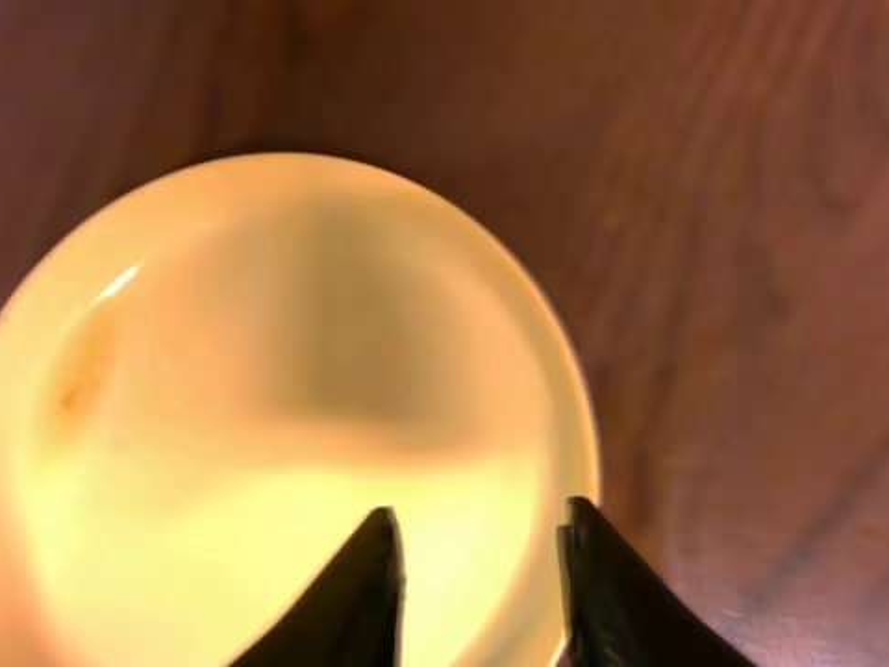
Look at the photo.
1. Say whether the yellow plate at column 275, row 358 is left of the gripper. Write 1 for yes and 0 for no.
1
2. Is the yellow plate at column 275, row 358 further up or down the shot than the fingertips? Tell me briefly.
The yellow plate at column 275, row 358 is further up in the shot.
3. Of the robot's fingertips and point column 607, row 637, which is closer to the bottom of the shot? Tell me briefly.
Point column 607, row 637 is closer to the bottom edge than the robot's fingertips.
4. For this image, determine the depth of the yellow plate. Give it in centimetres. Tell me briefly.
19.3 cm from the camera.
